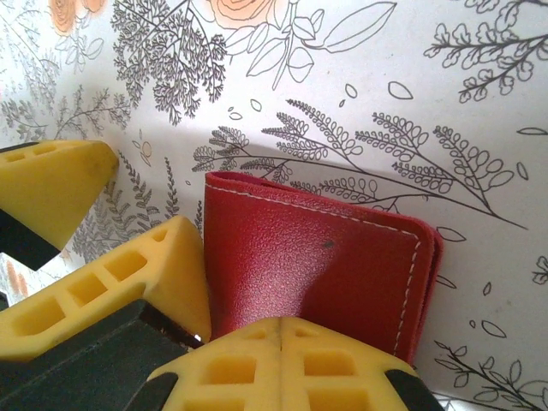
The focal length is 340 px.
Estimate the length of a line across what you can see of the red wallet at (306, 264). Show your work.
Real size ≈ 6.9 cm
Edges: (205, 252), (434, 281)
Size in pixels = sqrt((434 - 205)^2 + (281 - 252)^2) = 231 px
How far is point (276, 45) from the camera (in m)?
0.102
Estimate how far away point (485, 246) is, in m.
0.075
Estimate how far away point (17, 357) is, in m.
0.071
